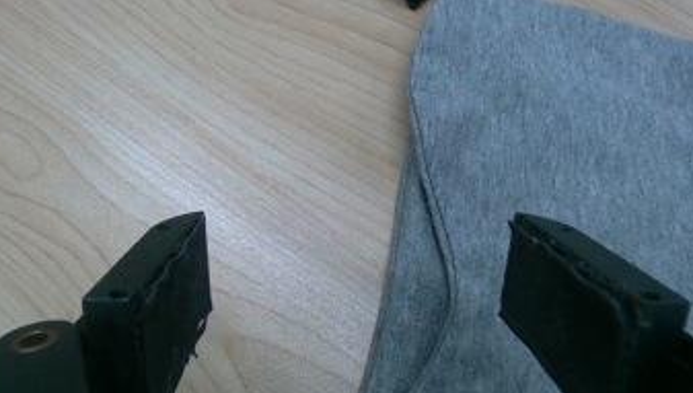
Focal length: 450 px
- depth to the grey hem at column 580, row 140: 15.7 cm
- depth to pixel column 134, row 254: 7.4 cm
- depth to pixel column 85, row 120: 14.6 cm
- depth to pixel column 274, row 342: 12.2 cm
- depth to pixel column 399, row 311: 12.6 cm
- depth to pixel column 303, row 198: 14.2 cm
